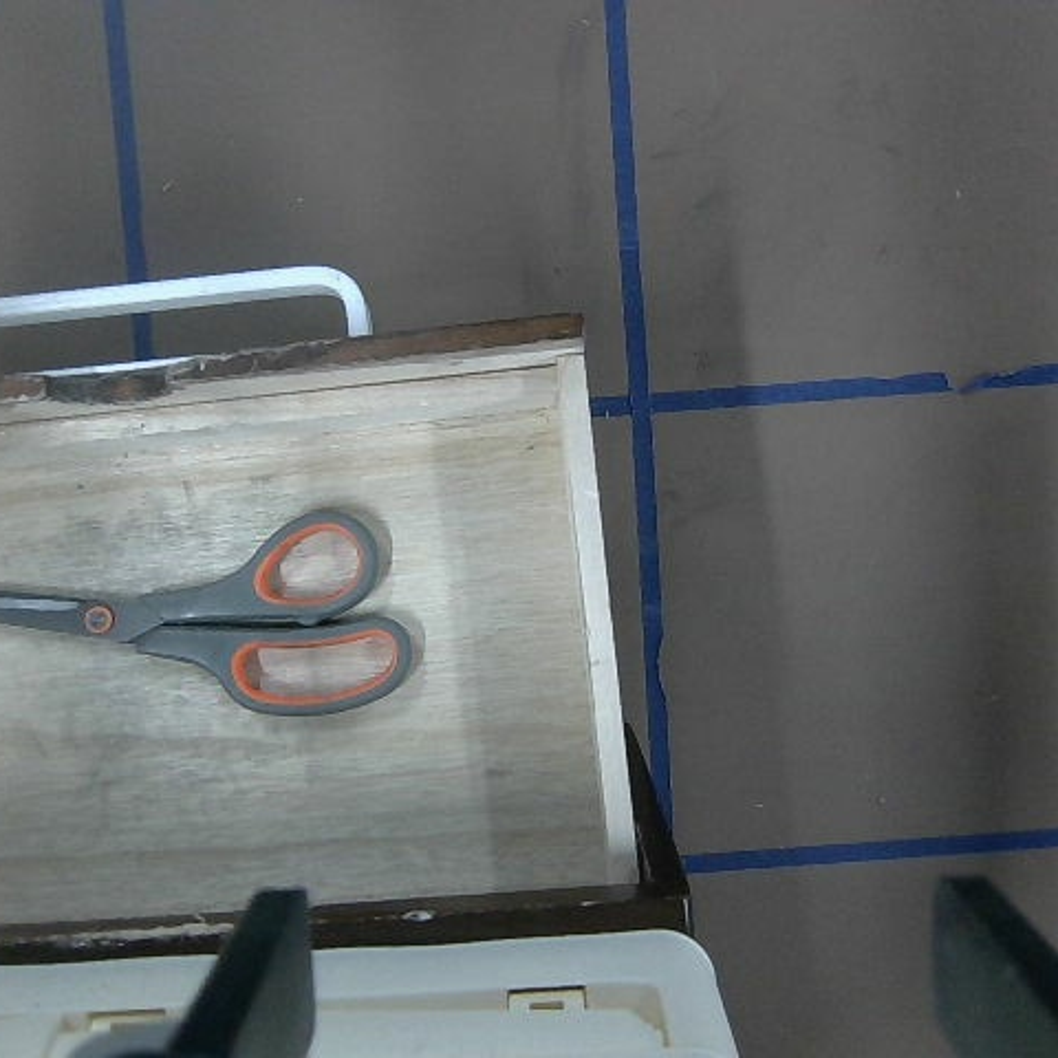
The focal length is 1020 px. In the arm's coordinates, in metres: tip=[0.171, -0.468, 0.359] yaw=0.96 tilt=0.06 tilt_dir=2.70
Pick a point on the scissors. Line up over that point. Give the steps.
Scissors: pixel (252, 627)
Spot straight below the gripper: (578, 658)
Gap right in the picture ≈ -0.129 m
Gap up in the picture ≈ 0.013 m
Picture right, in the arm's axes = (cos(yaw), sin(yaw)) = (cos(0.96), sin(0.96)) = (0.574, 0.819)
Picture up, in the arm's axes = (-sin(yaw), cos(yaw)) = (-0.819, 0.574)
Move = gap right * picture right + gap up * picture up = -0.129 * (0.574, 0.819) + 0.013 * (-0.819, 0.574) = (-0.085, -0.098) m
New position = tip + move = (0.171, -0.468) + (-0.085, -0.098) = (0.086, -0.566) m
Length of the move = sqrt((-0.085)^2 + (-0.098)^2) = 0.130 m
Lined up to begin with (within 0.02 m)? 0.130 >= 0.02, so no
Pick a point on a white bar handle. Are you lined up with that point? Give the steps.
White bar handle: pixel (159, 296)
Spot straight below the gripper: (578, 658)
Gap right in the picture ≈ -0.155 m
Gap up in the picture ≈ 0.141 m
Picture right, in the arm's axes = (cos(yaw), sin(yaw)) = (cos(0.96), sin(0.96)) = (0.574, 0.819)
Picture up, in the arm's axes = (-sin(yaw), cos(yaw)) = (-0.819, 0.574)
Move = gap right * picture right + gap up * picture up = -0.155 * (0.574, 0.819) + 0.141 * (-0.819, 0.574) = (-0.204, -0.046) m
New position = tip + move = (0.171, -0.468) + (-0.204, -0.046) = (-0.033, -0.514) m
Length of the move = sqrt((-0.204)^2 + (-0.046)^2) = 0.209 m
Lined up (within 0.02 m)? 0.209 >= 0.02, so no
